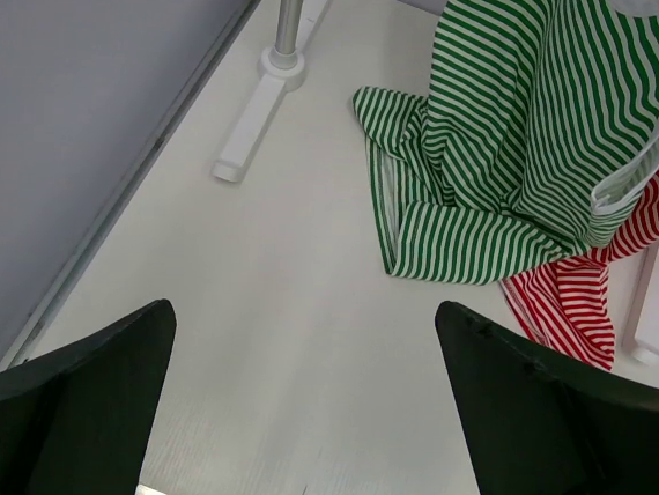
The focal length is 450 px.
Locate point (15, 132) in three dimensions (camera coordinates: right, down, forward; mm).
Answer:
(-253, -93, 353)

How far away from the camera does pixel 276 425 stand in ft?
1.359

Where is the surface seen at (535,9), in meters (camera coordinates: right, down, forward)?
(0.179, -0.206, 0.398)

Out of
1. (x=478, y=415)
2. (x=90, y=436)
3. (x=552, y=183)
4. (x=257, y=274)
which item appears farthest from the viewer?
(x=257, y=274)

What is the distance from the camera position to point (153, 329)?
0.129 m

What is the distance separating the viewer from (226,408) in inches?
16.28

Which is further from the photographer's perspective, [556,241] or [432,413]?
[556,241]

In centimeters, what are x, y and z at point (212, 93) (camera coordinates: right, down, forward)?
(-14.7, -19.2, 56.0)

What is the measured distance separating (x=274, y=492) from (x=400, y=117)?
1.417ft

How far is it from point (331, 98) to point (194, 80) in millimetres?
180

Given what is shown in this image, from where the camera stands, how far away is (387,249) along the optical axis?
50.4 cm

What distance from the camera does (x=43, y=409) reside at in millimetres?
76

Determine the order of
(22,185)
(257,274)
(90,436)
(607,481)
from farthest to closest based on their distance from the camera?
(257,274) → (22,185) → (90,436) → (607,481)

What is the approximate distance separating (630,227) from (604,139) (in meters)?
0.147

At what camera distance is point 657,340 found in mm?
487

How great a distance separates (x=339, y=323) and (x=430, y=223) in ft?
0.478

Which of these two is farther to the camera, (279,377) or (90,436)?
(279,377)

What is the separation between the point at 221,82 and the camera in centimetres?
56.8

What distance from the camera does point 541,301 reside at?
1.636 ft

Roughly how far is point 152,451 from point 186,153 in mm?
318

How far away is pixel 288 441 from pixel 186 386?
0.354ft

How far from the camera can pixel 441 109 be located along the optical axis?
0.486m

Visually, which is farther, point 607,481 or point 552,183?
point 552,183
